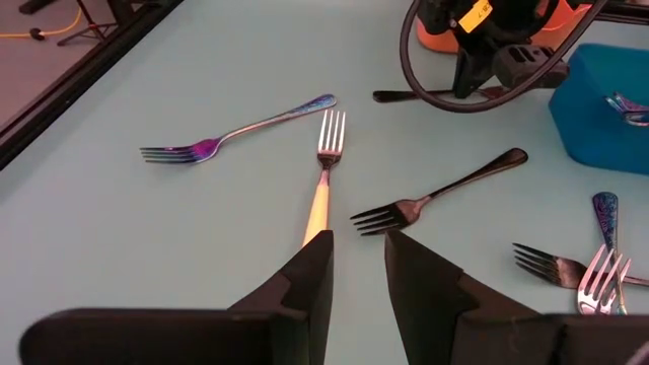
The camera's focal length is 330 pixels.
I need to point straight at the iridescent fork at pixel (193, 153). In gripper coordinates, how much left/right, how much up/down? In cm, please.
The gripper should go 13.8 cm left and 2.2 cm down.
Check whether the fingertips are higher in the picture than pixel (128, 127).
No.
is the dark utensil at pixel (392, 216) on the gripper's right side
Yes
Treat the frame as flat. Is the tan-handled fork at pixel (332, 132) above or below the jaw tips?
In the frame, the tan-handled fork at pixel (332, 132) is above the jaw tips.
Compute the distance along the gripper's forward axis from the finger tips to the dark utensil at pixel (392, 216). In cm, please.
15.8 cm along the approach axis.
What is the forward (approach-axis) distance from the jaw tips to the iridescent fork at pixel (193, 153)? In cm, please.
20.4 cm forward.
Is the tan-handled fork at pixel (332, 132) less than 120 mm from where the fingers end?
No
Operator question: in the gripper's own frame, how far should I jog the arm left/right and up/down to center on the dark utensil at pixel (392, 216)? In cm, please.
In the gripper frame, pointing the fingers straight at the dark utensil at pixel (392, 216) calls for a shift of 4.5 cm right and 6.5 cm down.
